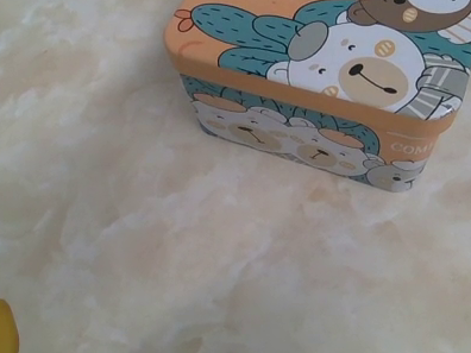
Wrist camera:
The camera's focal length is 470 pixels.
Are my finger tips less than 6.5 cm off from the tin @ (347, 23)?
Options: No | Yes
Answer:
No
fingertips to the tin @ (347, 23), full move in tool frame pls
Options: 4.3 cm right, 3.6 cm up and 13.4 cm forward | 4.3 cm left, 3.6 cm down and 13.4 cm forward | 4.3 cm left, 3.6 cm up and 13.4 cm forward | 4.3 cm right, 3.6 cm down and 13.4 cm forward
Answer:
4.3 cm right, 3.6 cm up and 13.4 cm forward
